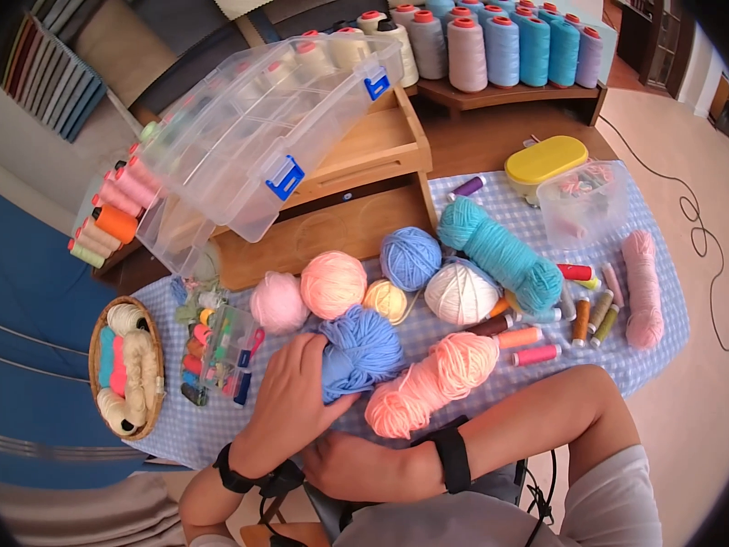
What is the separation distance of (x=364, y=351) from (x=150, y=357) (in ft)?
1.19

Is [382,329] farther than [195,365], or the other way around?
[195,365]

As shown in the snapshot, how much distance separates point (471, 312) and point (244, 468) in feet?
0.93

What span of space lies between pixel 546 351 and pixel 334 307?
24.7cm

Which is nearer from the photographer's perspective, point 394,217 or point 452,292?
point 452,292

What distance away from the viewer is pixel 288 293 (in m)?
0.32

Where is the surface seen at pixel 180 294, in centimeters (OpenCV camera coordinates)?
(-30.9, 3.5, 39.6)

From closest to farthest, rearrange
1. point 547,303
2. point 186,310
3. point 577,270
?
point 547,303 < point 577,270 < point 186,310

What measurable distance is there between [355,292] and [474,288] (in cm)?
12.6

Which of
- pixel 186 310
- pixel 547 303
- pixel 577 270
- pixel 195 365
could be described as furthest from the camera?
pixel 186 310

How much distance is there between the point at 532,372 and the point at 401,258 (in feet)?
0.66

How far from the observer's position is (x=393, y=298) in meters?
0.30

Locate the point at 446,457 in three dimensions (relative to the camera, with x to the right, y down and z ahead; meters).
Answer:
(0.073, 0.159, 0.198)

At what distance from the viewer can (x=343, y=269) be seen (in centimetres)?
30.2

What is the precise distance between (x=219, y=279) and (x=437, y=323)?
1.042ft

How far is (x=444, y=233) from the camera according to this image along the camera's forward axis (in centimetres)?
27.6

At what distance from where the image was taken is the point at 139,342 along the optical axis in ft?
1.06

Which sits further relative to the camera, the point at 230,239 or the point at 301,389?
the point at 230,239

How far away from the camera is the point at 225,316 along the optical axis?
376 mm

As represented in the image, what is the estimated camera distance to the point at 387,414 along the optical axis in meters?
0.24

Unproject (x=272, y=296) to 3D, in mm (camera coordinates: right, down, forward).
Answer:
(-106, 27, 312)

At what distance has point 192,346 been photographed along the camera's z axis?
0.36 meters

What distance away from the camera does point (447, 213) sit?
27.0 centimetres
